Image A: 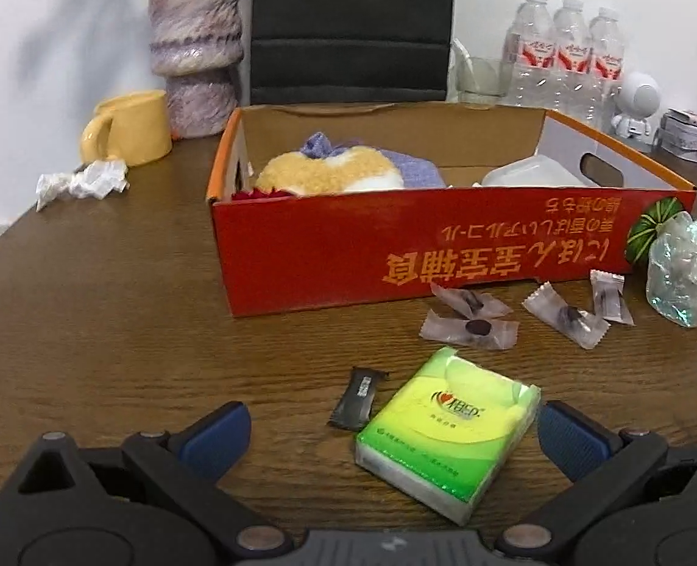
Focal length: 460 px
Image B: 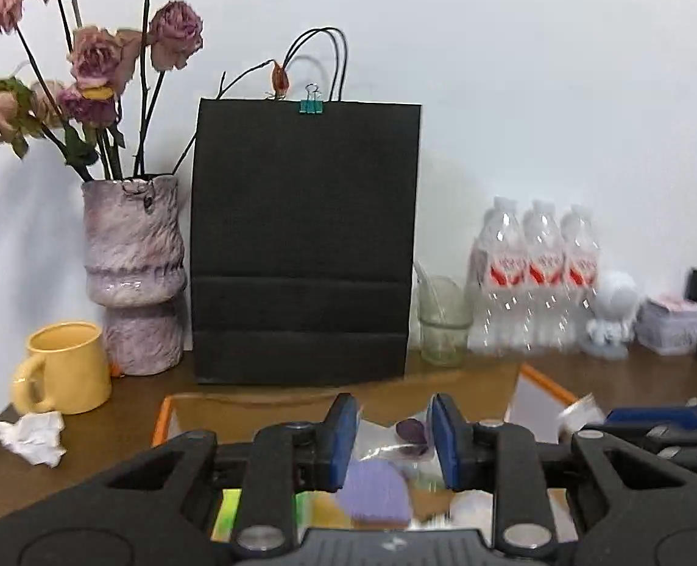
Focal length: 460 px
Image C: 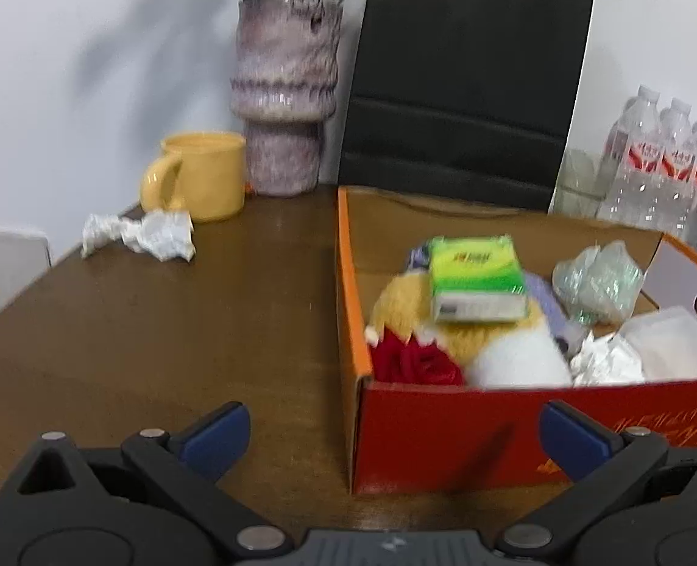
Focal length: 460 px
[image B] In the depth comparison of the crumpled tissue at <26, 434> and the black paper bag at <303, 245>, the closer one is the crumpled tissue.
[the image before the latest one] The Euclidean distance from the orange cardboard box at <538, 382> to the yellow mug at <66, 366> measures 18.8 in.
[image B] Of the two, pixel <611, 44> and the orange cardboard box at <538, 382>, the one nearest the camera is the orange cardboard box at <538, 382>.
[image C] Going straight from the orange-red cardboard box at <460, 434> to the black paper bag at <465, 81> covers 16.5 in.
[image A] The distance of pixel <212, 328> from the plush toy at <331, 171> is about 5.1 in.
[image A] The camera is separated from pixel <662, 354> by 8.7 in.
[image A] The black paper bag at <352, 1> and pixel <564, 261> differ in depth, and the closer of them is pixel <564, 261>.
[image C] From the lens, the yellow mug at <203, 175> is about 17.3 in away.
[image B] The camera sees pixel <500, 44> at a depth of 22.2 in.
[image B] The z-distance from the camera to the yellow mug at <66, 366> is 16.1 in.
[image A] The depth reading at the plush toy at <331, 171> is 11.7 in.
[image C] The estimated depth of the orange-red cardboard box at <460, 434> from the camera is 6.6 in.
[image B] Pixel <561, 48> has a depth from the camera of 22.4 in.
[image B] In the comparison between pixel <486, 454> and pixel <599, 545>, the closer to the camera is pixel <599, 545>.
